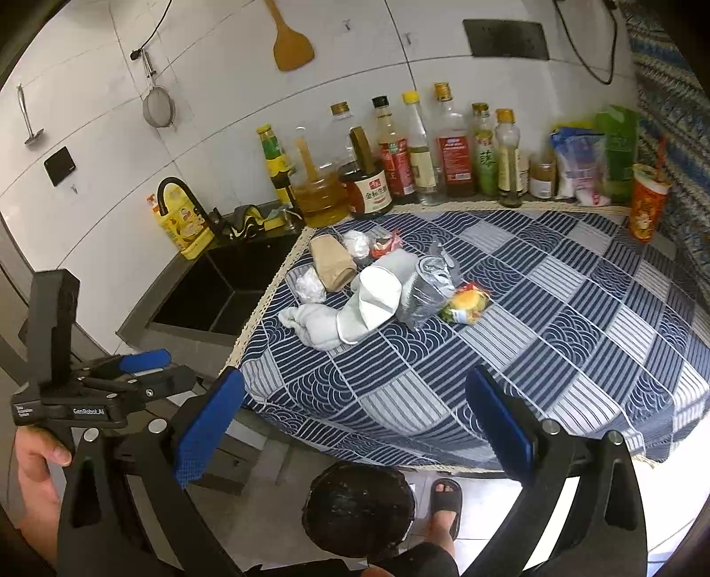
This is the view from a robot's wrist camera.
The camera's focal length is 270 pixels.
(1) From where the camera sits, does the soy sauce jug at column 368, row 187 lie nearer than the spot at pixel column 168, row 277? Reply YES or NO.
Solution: YES
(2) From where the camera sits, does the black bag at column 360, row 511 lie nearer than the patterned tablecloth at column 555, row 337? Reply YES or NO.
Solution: NO
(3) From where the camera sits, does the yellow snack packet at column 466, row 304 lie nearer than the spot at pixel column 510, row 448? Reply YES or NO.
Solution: NO
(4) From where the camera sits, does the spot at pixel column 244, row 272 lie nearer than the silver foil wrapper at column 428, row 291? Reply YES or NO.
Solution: NO
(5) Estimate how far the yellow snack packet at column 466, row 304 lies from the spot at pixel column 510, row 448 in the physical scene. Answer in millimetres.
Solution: 267
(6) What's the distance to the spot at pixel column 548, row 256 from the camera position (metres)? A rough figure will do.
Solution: 0.35
